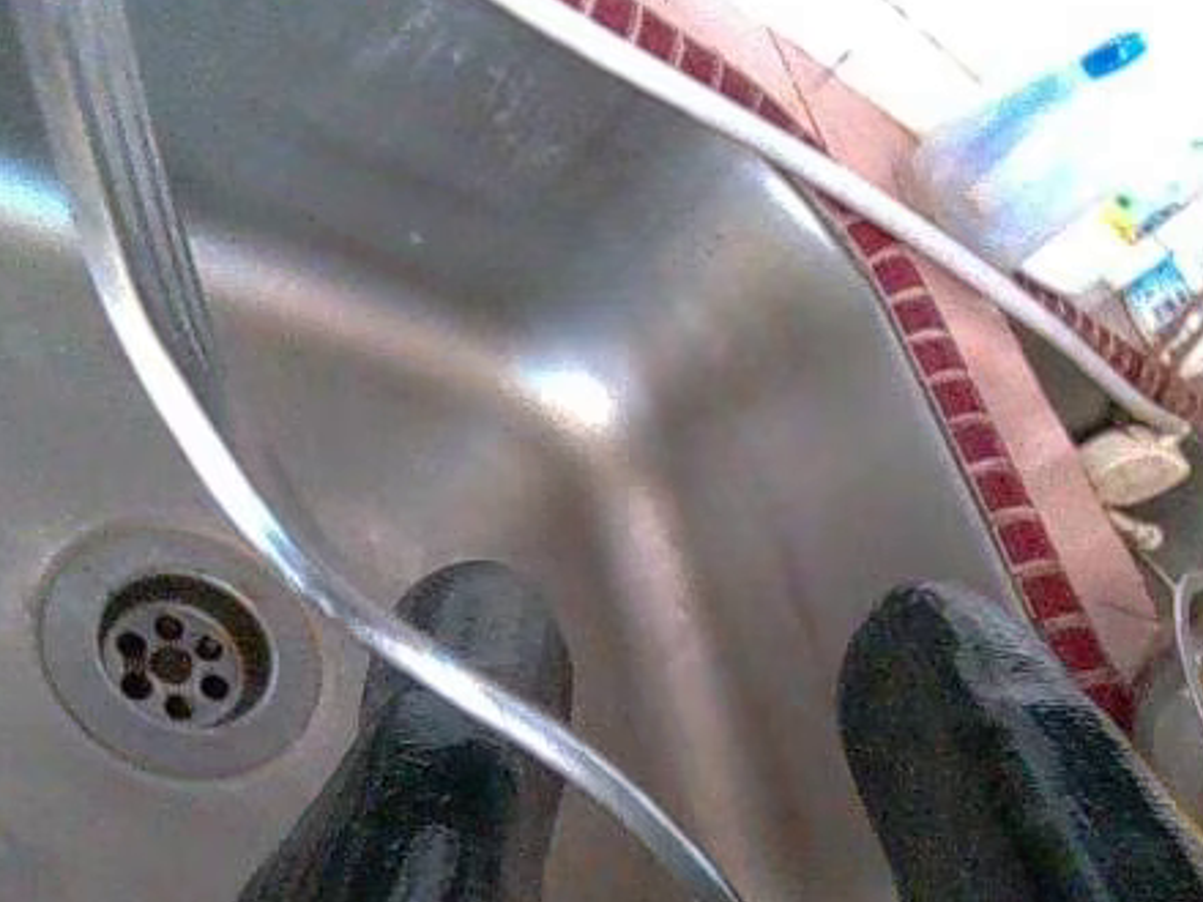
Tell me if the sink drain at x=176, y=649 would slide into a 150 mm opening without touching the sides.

yes

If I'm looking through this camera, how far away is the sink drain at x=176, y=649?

approximately 0.310 m

